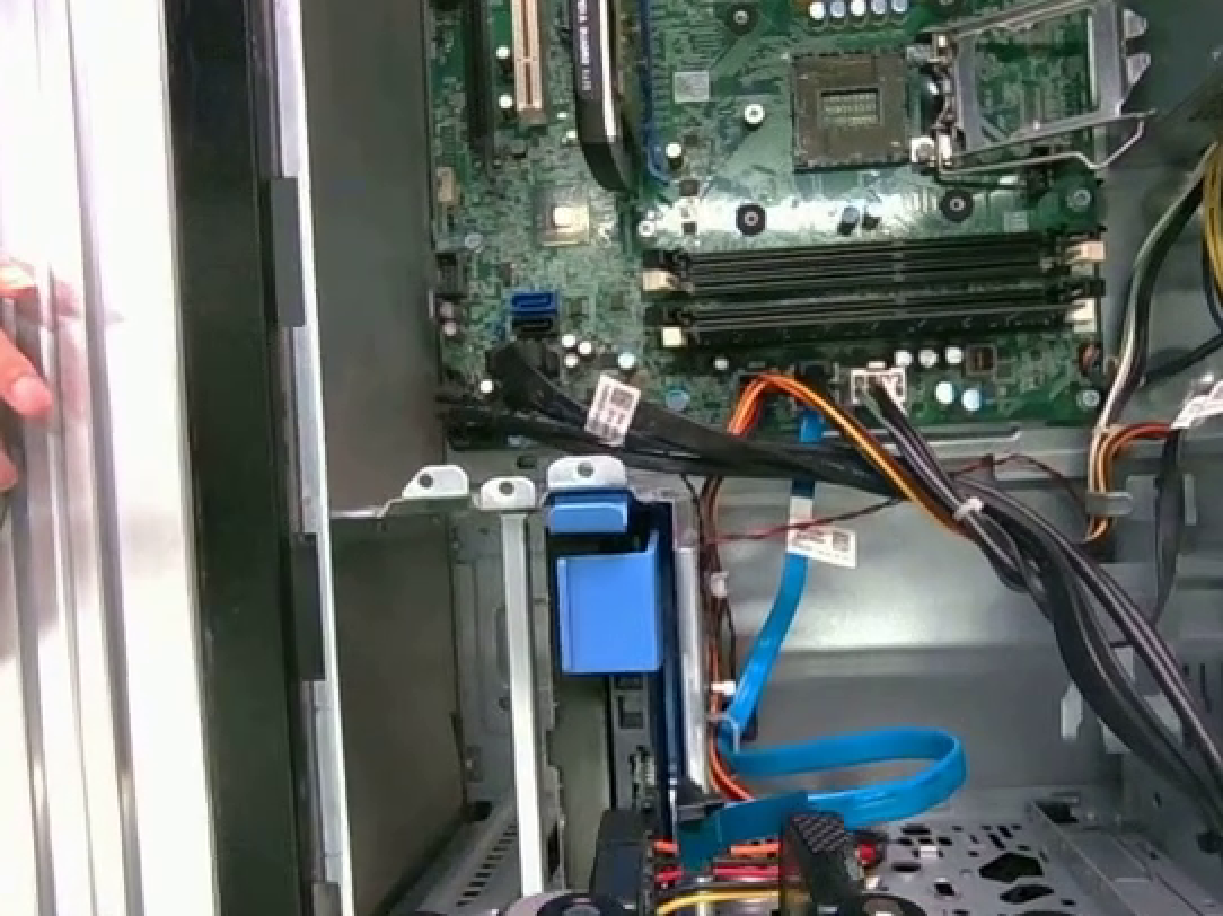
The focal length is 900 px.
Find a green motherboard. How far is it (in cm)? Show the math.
Pixel: (781, 231)
Endpoints: (434, 190), (1097, 190)
Span in the image = 1097 - 434 = 663 px
True span ≈ 24.6 cm
Depth = focal length × true span / span in the image = 900 × 24.6 / 663 = 33.4 cm
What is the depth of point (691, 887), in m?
0.20
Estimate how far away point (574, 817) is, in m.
0.20
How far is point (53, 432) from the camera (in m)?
0.38
